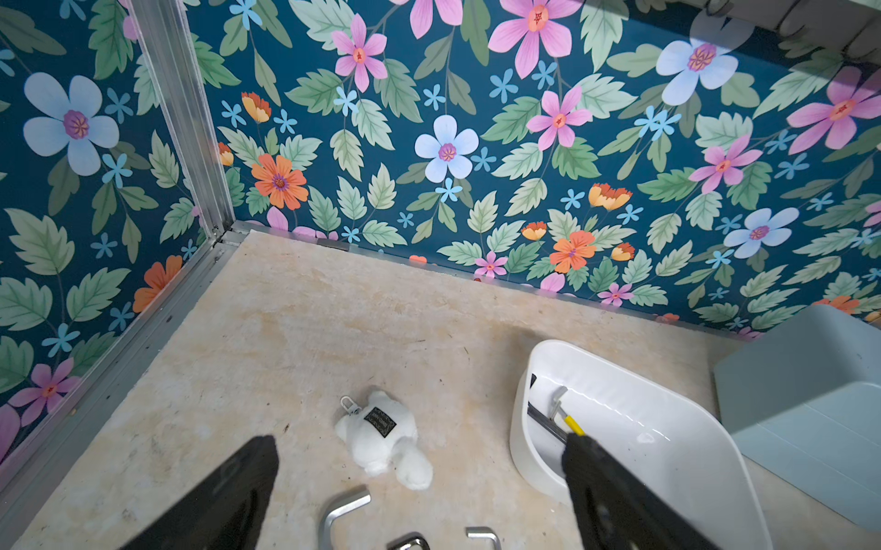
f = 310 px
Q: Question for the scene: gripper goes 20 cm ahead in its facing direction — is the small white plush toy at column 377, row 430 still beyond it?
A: no
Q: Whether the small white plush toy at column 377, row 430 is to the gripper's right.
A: no
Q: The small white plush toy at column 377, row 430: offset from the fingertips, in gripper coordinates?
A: 4.8 cm to the left, then 17.3 cm down, then 14.2 cm forward
